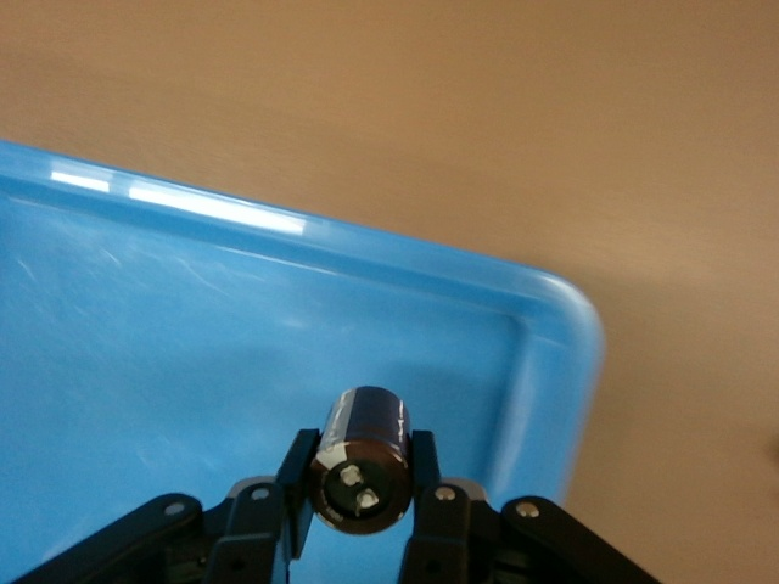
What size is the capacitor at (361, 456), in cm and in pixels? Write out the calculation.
Physical size ≈ 4.8 cm
Opposite edges: (361, 387), (361, 533)
Size in the image = 533 - 387 = 146 px
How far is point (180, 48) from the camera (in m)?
0.22
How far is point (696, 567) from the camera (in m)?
0.27
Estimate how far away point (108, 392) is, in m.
0.23
